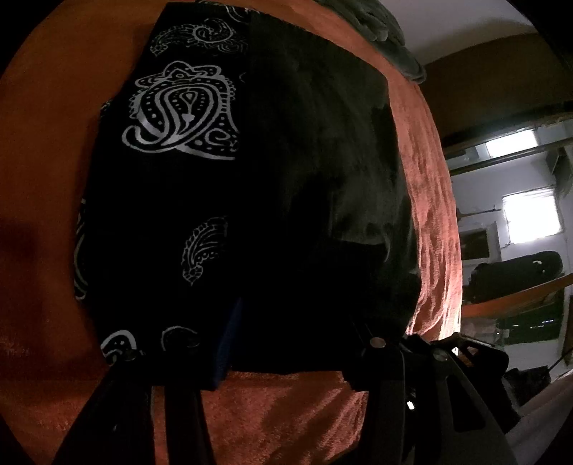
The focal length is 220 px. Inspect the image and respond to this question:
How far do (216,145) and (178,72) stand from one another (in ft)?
0.18

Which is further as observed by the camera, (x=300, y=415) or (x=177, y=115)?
(x=300, y=415)

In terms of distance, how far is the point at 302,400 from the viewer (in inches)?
5.29

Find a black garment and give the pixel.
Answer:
[294,186]

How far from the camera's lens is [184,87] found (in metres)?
0.09

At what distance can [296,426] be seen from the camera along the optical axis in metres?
0.12

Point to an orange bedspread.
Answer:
(429, 200)

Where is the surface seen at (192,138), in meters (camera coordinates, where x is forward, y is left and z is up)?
(0.092, 0.045, 0.050)

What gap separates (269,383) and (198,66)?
0.675 ft

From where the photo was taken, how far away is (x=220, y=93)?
0.318 ft

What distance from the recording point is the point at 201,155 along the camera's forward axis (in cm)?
9.6

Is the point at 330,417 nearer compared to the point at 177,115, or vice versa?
the point at 177,115

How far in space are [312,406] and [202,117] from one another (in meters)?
0.21

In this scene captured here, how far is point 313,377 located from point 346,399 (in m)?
0.05

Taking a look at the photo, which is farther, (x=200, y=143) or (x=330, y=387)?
(x=330, y=387)

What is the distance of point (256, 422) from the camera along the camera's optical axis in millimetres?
112

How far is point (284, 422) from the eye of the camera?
0.396 ft

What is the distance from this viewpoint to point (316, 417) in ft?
0.43

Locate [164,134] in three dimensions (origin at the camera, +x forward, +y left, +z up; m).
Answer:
(0.084, 0.057, 0.050)
